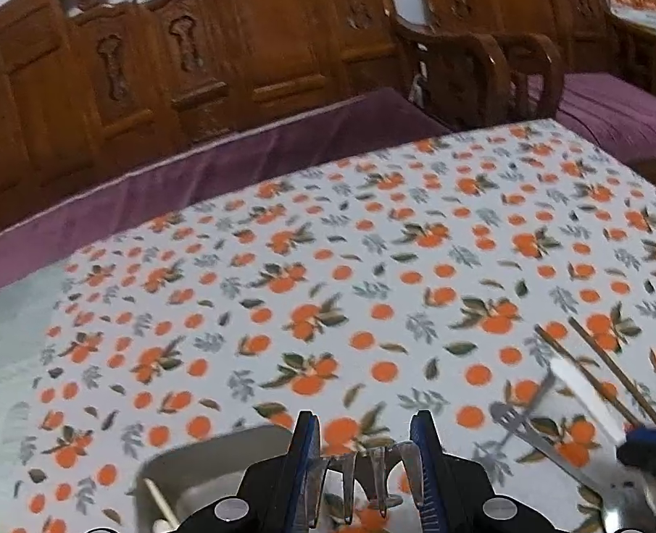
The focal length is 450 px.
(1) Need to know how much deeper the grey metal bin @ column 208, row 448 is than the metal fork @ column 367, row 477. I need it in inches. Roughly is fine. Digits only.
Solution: 6
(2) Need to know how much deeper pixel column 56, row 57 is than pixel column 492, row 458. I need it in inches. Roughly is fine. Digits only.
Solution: 30
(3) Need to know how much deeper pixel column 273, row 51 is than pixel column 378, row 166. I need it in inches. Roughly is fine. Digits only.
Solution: 20
